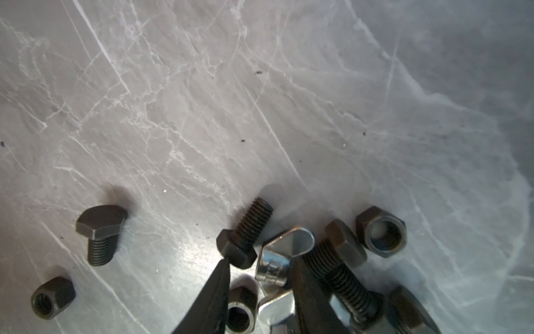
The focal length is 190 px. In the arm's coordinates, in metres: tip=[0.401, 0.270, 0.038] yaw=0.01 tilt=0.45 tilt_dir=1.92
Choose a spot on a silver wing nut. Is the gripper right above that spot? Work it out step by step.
Silver wing nut: pixel (277, 260)
Where the gripper would land: (261, 259)
Gap right in the image ≈ 0.009 m
Gap up in the image ≈ 0.000 m
Image right, in the arm's axes = (cos(yaw), sin(yaw)) = (cos(0.01), sin(0.01)) = (1.000, 0.010)
Image up, in the arm's axes = (-sin(yaw), cos(yaw)) = (-0.010, 1.000)
Move = gap right · image right + gap up · image up = 0.009 · (1.000, 0.010) + 0.000 · (-0.010, 1.000) = (0.009, 0.000) m
New position = tip + move = (0.401, 0.270) + (0.009, 0.000) = (0.410, 0.270) m
Distance to move = √(0.009² + 0.000²) = 0.009 m
Lined up (within 0.02 m)? 0.009 < 0.02, so yes
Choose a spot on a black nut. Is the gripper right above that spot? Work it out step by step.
Black nut: pixel (241, 312)
Where the gripper would land: (261, 259)
Gap right in the image ≈ -0.013 m
Gap up in the image ≈ -0.036 m
Image right, in the arm's axes = (cos(yaw), sin(yaw)) = (cos(0.01), sin(0.01)) = (1.000, 0.010)
Image up, in the arm's axes = (-sin(yaw), cos(yaw)) = (-0.010, 1.000)
Move = gap right · image right + gap up · image up = -0.013 · (1.000, 0.010) + (-0.036) · (-0.010, 1.000) = (-0.013, -0.036) m
New position = tip + move = (0.401, 0.270) + (-0.013, -0.036) = (0.388, 0.234) m
Distance to move = √((-0.013)² + (-0.036)²) = 0.038 m
Lined up (within 0.02 m)? 0.038 ≥ 0.02, so no
